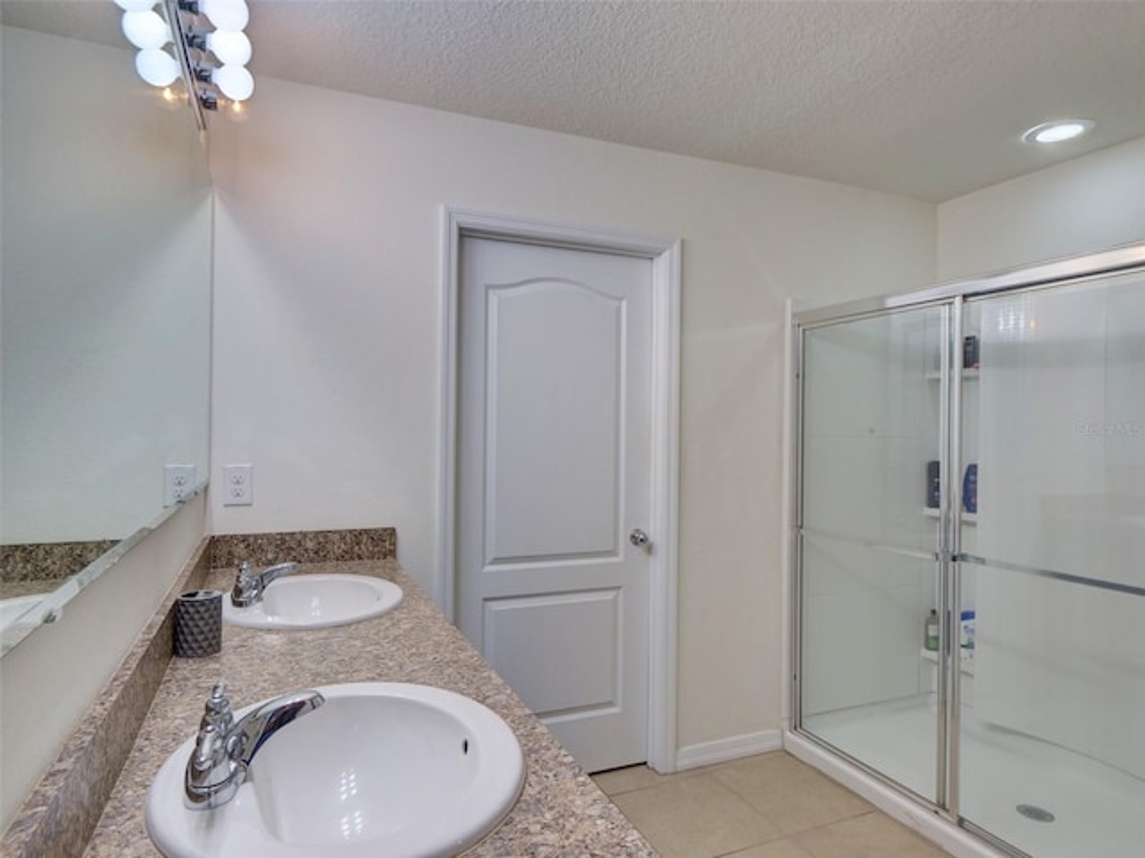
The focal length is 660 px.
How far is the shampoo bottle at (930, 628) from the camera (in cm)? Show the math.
Endpoints: (932, 608), (931, 652)
Actual size ≈ 15.4 cm
Size in the image = √((932 − 931)² + (652 − 608)²) = 44 px
Distance from the camera = focal length × actual size / size in the image = 660 × 15.4 / 44 = 231.0 cm
